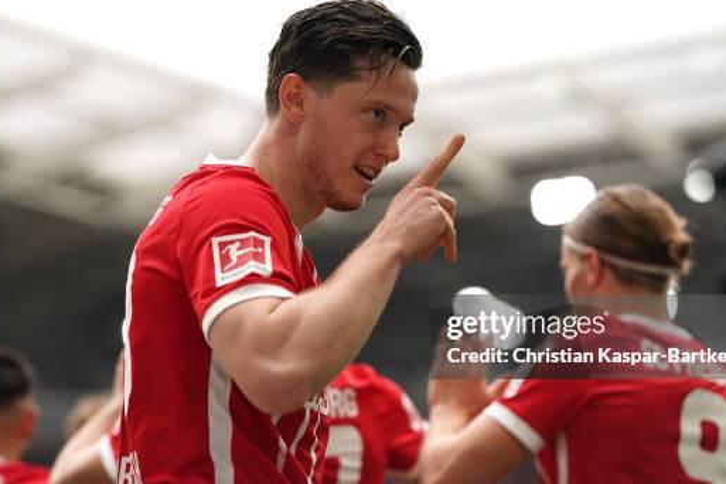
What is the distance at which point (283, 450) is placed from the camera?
13.6ft

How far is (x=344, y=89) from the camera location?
14.2 ft

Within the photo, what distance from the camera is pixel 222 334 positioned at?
3.68m

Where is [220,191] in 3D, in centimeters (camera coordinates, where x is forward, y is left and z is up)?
(400, 23, 8)

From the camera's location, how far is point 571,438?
18.9 ft

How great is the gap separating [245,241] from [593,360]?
82.0 inches

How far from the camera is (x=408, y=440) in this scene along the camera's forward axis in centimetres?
714

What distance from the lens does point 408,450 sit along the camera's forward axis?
7138mm

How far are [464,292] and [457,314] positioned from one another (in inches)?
6.1

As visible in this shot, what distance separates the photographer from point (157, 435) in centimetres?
400

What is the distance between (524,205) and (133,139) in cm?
683

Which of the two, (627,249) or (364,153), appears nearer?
(364,153)

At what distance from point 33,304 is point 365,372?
33.4m

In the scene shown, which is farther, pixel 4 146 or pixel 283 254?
pixel 4 146

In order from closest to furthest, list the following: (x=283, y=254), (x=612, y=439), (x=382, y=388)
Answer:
(x=283, y=254), (x=612, y=439), (x=382, y=388)

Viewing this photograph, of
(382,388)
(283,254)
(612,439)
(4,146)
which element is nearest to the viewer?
(283,254)

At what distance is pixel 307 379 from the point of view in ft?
11.7

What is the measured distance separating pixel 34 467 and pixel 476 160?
24.3 metres

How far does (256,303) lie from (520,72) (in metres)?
23.1

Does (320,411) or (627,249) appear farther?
(627,249)

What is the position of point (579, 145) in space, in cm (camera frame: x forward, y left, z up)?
(3081, -269, 121)

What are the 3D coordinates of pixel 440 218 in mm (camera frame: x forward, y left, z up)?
(3985, -125, 38)

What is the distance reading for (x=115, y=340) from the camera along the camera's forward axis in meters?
39.4
